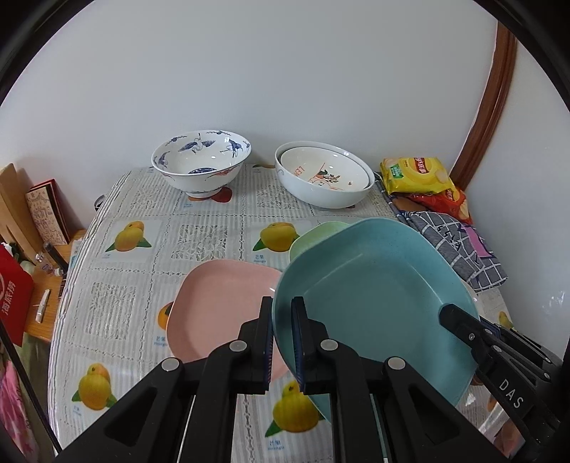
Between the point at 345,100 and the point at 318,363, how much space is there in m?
0.503

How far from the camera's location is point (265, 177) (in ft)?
1.448

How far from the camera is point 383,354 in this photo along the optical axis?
0.125 metres

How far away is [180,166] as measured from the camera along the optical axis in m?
0.385

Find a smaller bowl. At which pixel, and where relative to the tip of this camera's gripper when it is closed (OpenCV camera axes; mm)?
(324, 167), offset (95, -213, 329)

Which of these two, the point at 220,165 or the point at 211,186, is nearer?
the point at 211,186

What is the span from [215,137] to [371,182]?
0.322 metres

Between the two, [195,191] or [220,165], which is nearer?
[195,191]

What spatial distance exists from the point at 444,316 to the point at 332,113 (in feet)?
1.487

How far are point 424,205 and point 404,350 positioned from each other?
46.3 centimetres

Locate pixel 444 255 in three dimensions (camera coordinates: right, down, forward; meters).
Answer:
(0.278, 0.013, 0.300)

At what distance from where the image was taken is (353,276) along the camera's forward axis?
15.1 centimetres

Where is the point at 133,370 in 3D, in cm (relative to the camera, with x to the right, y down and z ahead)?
(-17.0, 14.1, 17.9)

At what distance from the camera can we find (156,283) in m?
0.255

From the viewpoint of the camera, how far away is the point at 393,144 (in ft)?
1.564

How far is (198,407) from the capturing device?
1.83 inches

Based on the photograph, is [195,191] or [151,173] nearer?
[195,191]

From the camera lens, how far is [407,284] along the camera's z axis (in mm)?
152
